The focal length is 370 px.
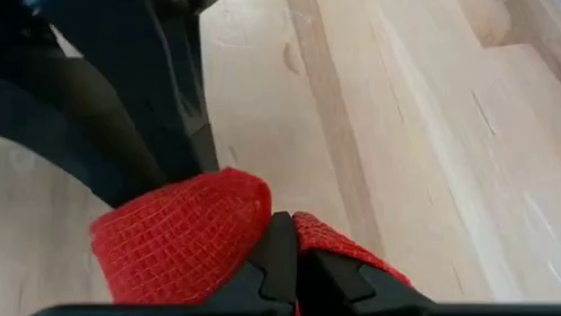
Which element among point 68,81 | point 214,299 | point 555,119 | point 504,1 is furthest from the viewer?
point 504,1

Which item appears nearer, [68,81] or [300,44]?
[68,81]

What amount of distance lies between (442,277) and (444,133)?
0.193 feet

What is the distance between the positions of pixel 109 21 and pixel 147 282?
0.058m

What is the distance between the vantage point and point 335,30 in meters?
0.175

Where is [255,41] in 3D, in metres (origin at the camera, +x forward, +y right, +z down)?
(0.169, -0.012, -0.054)

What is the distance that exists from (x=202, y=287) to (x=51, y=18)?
0.066m

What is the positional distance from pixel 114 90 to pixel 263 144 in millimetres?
68

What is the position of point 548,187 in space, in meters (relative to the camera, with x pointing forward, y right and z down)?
(0.148, 0.106, 0.012)

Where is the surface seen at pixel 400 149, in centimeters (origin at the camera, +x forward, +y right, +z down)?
(15.0, 4.9, -0.4)

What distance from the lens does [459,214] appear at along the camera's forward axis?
14.1 cm

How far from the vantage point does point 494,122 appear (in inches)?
6.26

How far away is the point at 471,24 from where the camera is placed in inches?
7.19

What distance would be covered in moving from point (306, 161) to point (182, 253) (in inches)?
2.84

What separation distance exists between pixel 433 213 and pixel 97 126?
0.393 feet

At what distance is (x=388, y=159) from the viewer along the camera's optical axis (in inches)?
5.82

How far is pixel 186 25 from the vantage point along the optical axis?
0.099m

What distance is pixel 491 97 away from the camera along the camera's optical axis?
16.5cm

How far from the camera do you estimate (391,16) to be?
181 mm

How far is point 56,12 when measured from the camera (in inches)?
2.77

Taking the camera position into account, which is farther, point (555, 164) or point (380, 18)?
point (380, 18)

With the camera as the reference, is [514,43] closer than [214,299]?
No

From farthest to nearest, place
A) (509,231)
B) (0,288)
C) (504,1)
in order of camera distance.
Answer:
1. (504,1)
2. (509,231)
3. (0,288)
